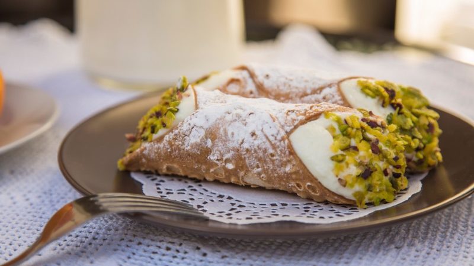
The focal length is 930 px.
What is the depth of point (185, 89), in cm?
44.8
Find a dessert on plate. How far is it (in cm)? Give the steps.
Pixel: (269, 146)
Endpoints: (127, 134), (404, 162)
Size in pixels = sqrt((404 - 127)^2 + (162 - 134)^2) = 278 px
True size ≈ 12.5 cm
Depth = focal length * true size / size in pixels = 930 * 12.5 / 278 = 41.8 cm
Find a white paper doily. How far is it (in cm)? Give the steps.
Pixel: (256, 200)
Endpoints: (145, 193), (418, 191)
Size in pixels = sqrt((418 - 145)^2 + (193 - 191)^2) = 273 px
True size ≈ 12.0 cm
Depth = focal length * true size / size in pixels = 930 * 12.0 / 273 = 40.9 cm
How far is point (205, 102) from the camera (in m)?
0.44
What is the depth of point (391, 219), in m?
0.37
